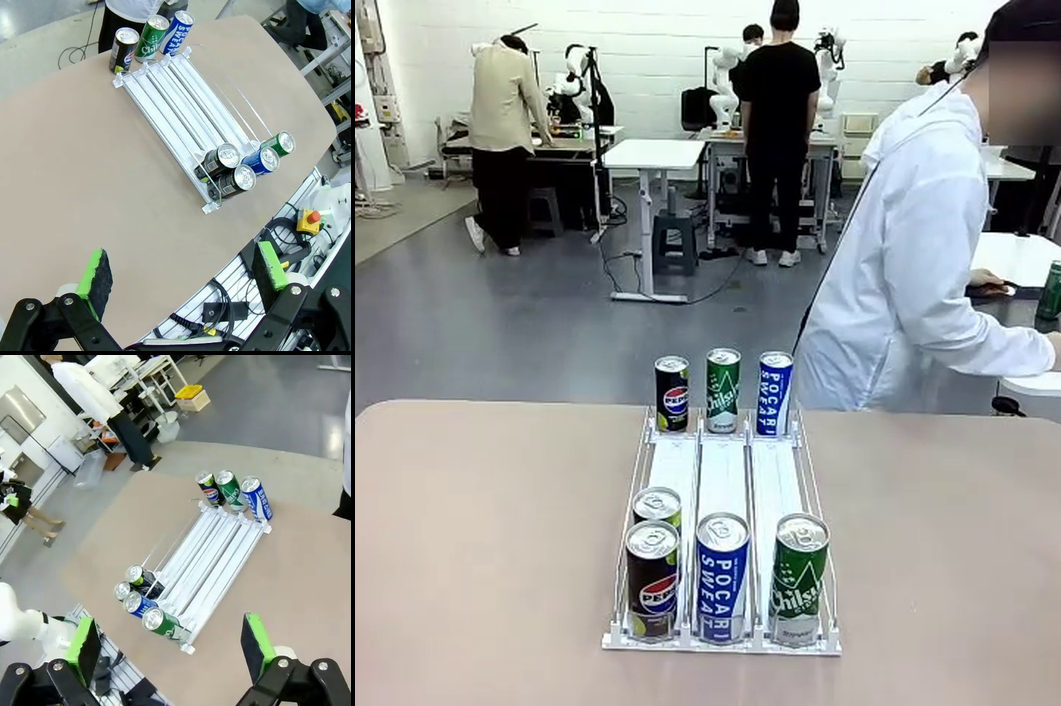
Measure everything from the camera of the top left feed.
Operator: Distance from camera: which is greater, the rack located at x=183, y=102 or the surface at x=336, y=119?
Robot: surface at x=336, y=119
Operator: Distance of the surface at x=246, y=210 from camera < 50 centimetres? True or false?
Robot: false
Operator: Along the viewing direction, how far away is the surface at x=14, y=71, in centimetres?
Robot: 137.1
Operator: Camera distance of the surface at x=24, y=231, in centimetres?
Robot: 44.4
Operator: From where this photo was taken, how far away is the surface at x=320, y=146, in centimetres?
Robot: 82.8
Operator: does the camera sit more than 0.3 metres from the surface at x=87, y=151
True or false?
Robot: true
